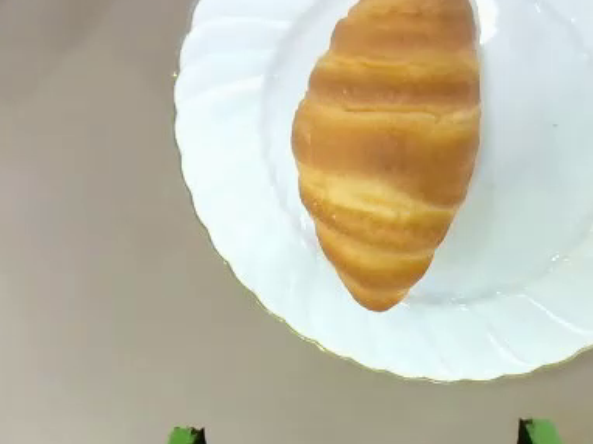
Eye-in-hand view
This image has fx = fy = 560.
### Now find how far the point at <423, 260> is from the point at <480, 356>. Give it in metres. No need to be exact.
0.06 m

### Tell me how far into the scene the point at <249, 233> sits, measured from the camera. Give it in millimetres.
258 mm

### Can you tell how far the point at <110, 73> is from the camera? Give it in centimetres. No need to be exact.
26 cm

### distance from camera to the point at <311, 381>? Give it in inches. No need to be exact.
12 in

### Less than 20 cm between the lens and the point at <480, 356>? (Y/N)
N

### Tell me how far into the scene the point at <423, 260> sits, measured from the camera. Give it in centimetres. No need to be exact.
21 cm

